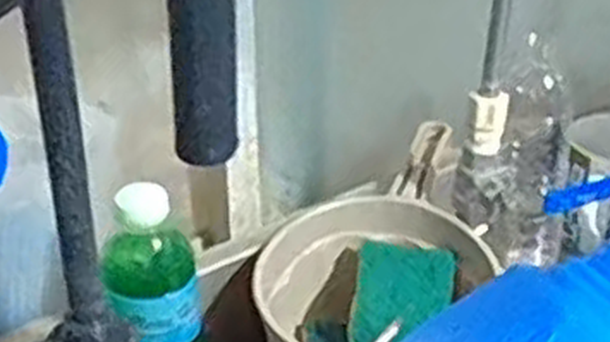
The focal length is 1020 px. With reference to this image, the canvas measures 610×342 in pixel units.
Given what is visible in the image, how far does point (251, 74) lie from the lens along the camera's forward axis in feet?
2.57

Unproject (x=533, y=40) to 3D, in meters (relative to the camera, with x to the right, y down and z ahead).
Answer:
(0.176, -0.101, 0.800)

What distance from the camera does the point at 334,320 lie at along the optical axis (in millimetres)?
768

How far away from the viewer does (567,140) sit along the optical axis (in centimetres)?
84.4

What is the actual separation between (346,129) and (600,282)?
57.5 centimetres

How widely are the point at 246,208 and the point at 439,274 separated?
0.17 meters

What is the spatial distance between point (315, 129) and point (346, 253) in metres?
0.14

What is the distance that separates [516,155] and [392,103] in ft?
0.41

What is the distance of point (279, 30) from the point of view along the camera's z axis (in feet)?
2.59

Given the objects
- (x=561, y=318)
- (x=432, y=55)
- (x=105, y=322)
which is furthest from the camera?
(x=432, y=55)

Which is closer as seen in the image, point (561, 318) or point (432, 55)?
point (561, 318)

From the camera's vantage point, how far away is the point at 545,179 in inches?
33.71

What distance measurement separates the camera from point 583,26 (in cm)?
115.9

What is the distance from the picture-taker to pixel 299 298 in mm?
767

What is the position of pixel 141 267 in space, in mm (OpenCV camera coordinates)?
(-99, 58, 618)

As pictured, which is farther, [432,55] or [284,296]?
[432,55]

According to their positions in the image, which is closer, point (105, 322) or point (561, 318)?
point (561, 318)

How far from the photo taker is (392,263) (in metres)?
0.76

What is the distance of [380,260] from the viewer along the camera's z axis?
0.76 meters

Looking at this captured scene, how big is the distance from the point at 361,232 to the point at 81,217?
0.940 feet

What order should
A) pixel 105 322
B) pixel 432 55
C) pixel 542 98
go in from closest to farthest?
pixel 105 322 → pixel 542 98 → pixel 432 55

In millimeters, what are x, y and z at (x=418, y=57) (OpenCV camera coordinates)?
(138, -138, 1263)

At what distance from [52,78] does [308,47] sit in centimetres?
36.7
